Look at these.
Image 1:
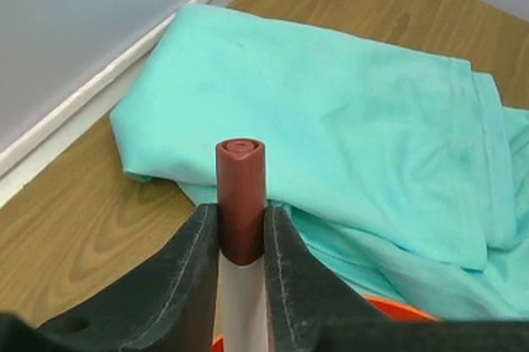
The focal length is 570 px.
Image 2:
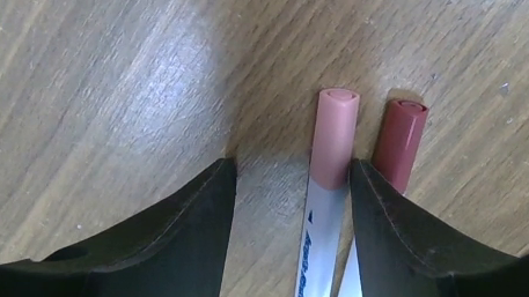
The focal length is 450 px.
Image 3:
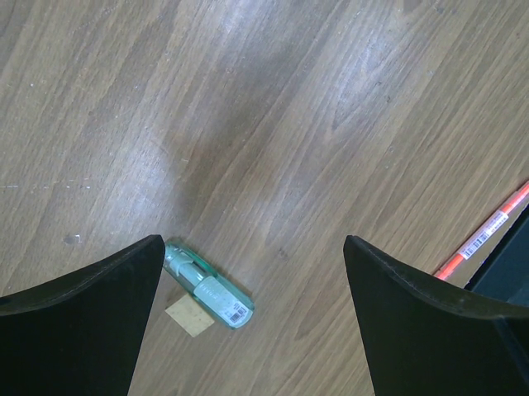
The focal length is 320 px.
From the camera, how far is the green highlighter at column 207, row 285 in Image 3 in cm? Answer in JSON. {"estimate_cm": 23.5}
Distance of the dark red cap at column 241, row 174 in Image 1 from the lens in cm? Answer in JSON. {"estimate_cm": 14.0}
